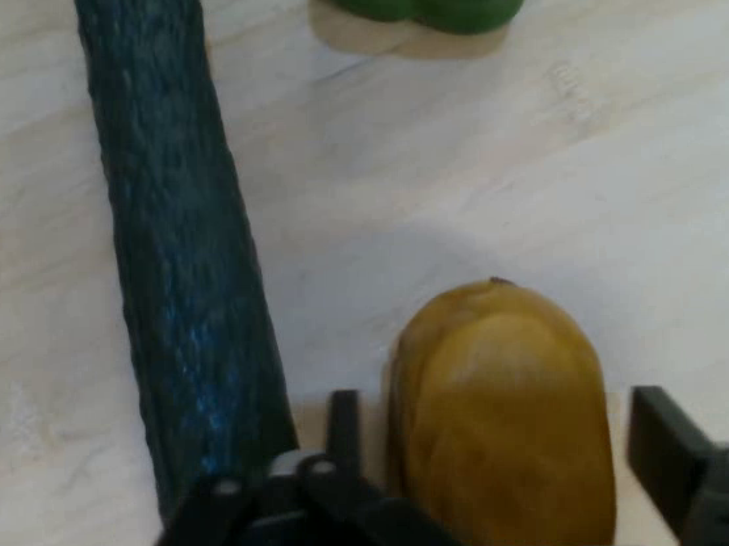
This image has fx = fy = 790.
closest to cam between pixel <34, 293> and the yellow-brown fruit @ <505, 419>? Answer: the yellow-brown fruit @ <505, 419>
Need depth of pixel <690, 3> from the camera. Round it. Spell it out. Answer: twenty-five centimetres
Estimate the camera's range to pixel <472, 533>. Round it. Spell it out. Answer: seventeen centimetres
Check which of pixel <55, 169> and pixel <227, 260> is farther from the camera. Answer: pixel <55, 169>
